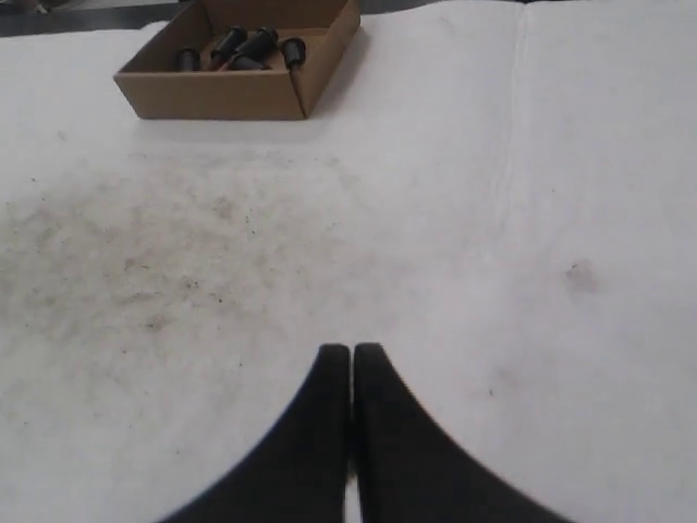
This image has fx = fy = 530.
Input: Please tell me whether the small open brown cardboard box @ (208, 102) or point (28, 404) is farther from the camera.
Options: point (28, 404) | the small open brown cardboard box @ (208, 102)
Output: the small open brown cardboard box @ (208, 102)
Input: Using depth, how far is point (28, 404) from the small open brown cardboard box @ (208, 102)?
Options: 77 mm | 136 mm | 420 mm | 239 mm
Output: 239 mm
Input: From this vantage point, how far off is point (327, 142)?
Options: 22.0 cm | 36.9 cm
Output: 36.9 cm
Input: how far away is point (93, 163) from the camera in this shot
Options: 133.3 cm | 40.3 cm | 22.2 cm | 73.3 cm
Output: 40.3 cm
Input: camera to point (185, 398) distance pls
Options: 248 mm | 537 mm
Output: 248 mm
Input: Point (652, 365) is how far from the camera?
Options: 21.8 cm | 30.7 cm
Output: 21.8 cm
